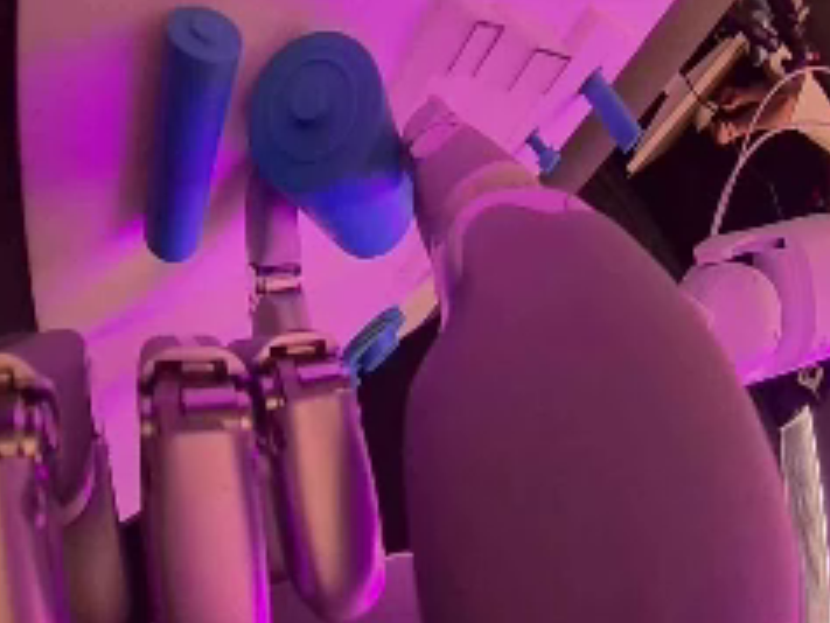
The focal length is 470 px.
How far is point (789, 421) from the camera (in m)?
2.547
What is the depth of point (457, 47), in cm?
13.4
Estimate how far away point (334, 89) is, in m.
0.107
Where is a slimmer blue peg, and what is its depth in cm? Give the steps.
Pixel: (190, 127)
Edges: (176, 262), (206, 8)
Span in the image = sqrt((206 - 176)^2 + (262 - 8)^2) = 256 px
Real span ≈ 4.9 cm
Depth = focal length * real span / span in the image = 470 * 4.9 / 256 = 9.0 cm
